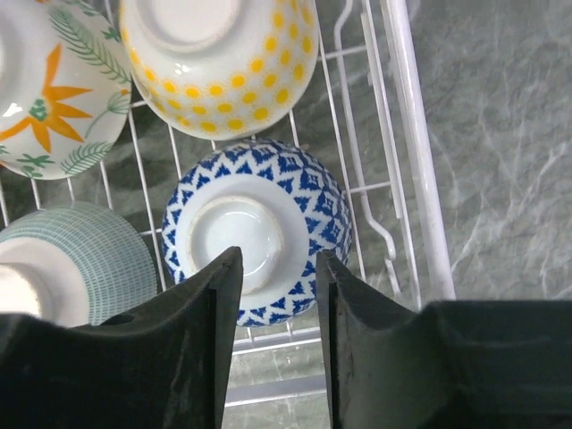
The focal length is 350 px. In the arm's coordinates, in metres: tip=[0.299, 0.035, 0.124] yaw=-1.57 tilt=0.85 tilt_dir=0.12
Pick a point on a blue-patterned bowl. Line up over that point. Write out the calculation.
Blue-patterned bowl: at (261, 196)
Going straight down, the gripper lands at: (291, 245)
Offset right in the picture ≈ -0.015 m
Offset up in the picture ≈ 0.023 m
Picture right, in the arm's axes = (cos(yaw), sin(yaw)) = (cos(-1.57), sin(-1.57)) = (0.001, -1.000)
Picture up, in the arm's axes = (-sin(yaw), cos(yaw)) = (1.000, 0.001)
Move = offset right × picture right + offset up × picture up = -0.015 × (0.001, -1.000) + 0.023 × (1.000, 0.001) = (0.023, 0.015) m
Target = tip + move = (0.299, 0.035) + (0.023, 0.015) = (0.322, 0.050) m
Distance to move = √(0.023² + 0.015²) = 0.027 m
Lined up already (within 0.02 m)? 0.027 ≥ 0.02, so no
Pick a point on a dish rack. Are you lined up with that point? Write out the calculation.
Dish rack: at (396, 20)
Going straight down, the gripper lands at: (291, 245)
Offset right in the picture ≈ 0.042 m
Offset up in the picture ≈ 0.085 m
Picture right, in the arm's axes = (cos(yaw), sin(yaw)) = (cos(-1.57), sin(-1.57)) = (0.001, -1.000)
Picture up, in the arm's axes = (-sin(yaw), cos(yaw)) = (1.000, 0.001)
Move = offset right × picture right + offset up × picture up = 0.042 × (0.001, -1.000) + 0.085 × (1.000, 0.001) = (0.085, -0.042) m
Target = tip + move = (0.299, 0.035) + (0.085, -0.042) = (0.384, -0.007) m
Distance to move = √(0.085² + (-0.042)²) = 0.095 m
Lined up (within 0.02 m)? 0.095 ≥ 0.02, so no
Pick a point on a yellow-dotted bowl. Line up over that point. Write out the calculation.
Yellow-dotted bowl: at (223, 67)
Going straight down, the gripper lands at: (291, 245)
Offset right in the picture ≈ -0.035 m
Offset up in the picture ≈ 0.087 m
Picture right, in the arm's axes = (cos(yaw), sin(yaw)) = (cos(-1.57), sin(-1.57)) = (0.001, -1.000)
Picture up, in the arm's axes = (-sin(yaw), cos(yaw)) = (1.000, 0.001)
Move = offset right × picture right + offset up × picture up = -0.035 × (0.001, -1.000) + 0.087 × (1.000, 0.001) = (0.087, 0.035) m
Target = tip + move = (0.299, 0.035) + (0.087, 0.035) = (0.386, 0.070) m
Distance to move = √(0.087² + 0.035²) = 0.094 m
Lined up already (within 0.02 m)? 0.094 ≥ 0.02, so no
